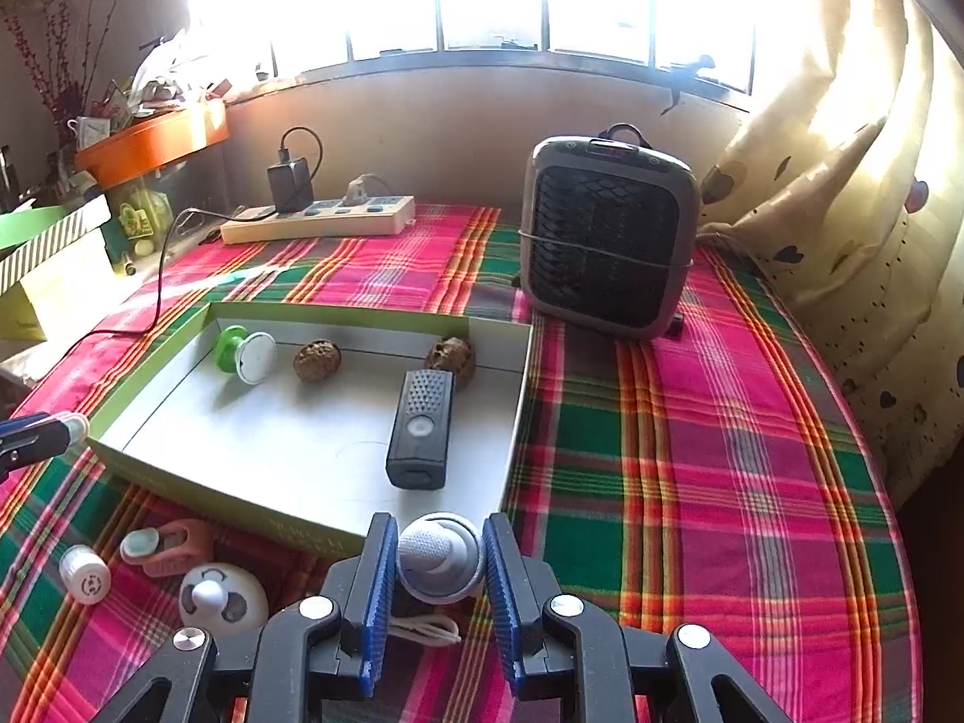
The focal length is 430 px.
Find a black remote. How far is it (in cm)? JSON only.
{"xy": [413, 462], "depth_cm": 18.6}
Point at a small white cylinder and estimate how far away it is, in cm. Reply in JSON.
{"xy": [84, 571], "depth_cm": 14.6}
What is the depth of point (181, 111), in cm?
40.9
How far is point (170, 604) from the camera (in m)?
0.161
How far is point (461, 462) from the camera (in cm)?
21.2
